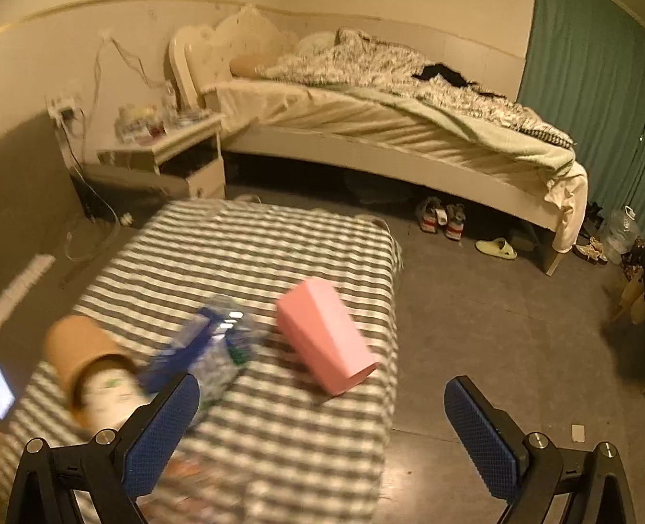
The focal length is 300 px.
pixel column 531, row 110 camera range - 55.5 inches
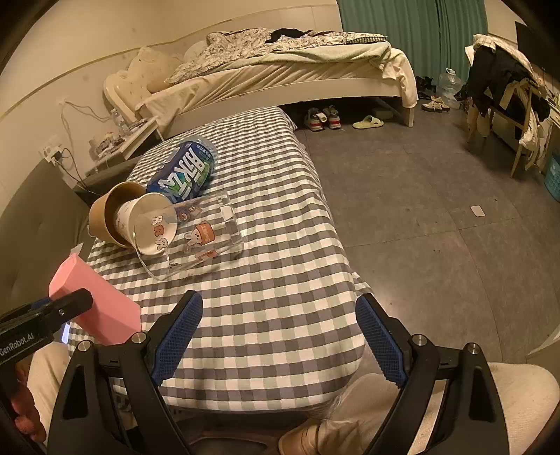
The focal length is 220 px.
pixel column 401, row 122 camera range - 52.4 inches
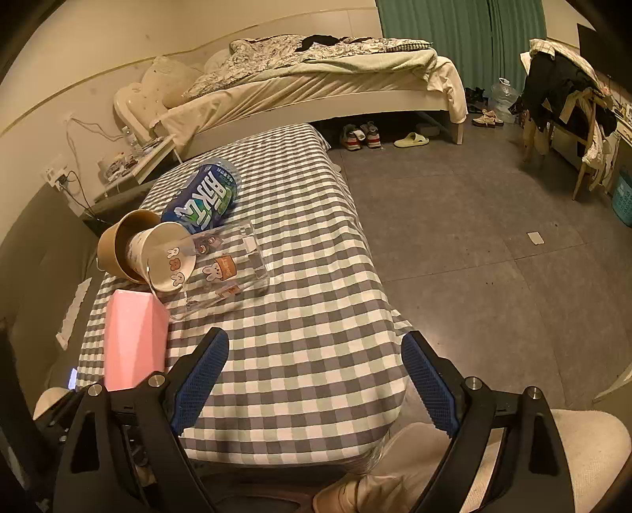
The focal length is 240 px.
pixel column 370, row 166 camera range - 49.5 inches
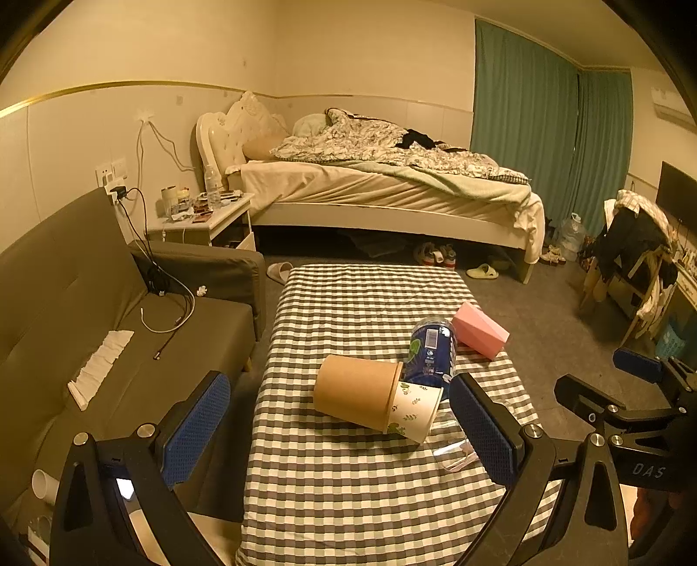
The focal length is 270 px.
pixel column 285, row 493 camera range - 9.1 inches
